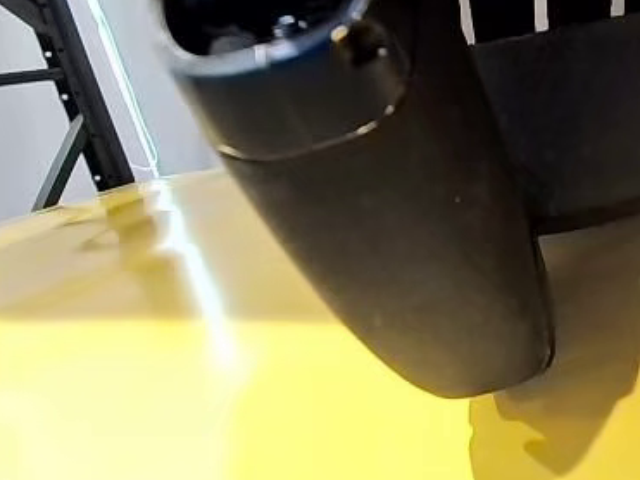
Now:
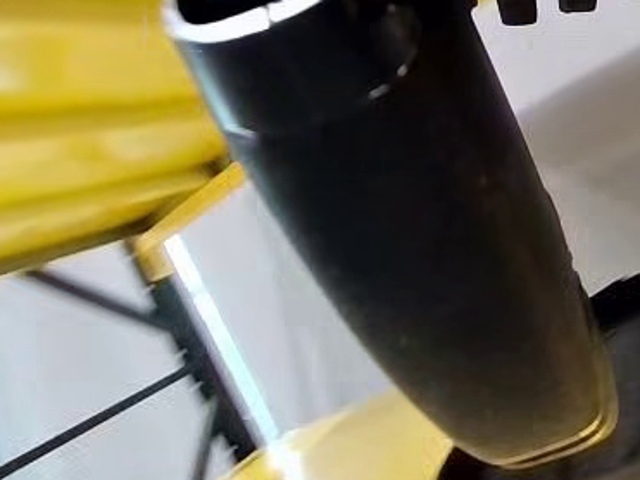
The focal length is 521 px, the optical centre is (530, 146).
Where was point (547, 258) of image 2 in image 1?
on the gripper
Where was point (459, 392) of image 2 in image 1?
on the gripper
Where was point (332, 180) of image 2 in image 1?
on the gripper
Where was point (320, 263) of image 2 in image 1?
on the gripper
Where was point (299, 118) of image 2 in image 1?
on the gripper
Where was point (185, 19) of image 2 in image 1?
on the gripper
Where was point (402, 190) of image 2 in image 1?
on the gripper
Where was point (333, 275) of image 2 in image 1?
on the gripper
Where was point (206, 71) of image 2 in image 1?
on the gripper
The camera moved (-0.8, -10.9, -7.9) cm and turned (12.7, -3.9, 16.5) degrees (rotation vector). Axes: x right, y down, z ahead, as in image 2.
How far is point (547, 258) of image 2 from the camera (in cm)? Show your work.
In image 1: it moves with the camera, so can't triangulate
Depth by eye: about 7.1 cm
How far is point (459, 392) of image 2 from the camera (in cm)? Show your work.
In image 1: it moves with the camera, so can't triangulate
Depth by eye: about 7.2 cm
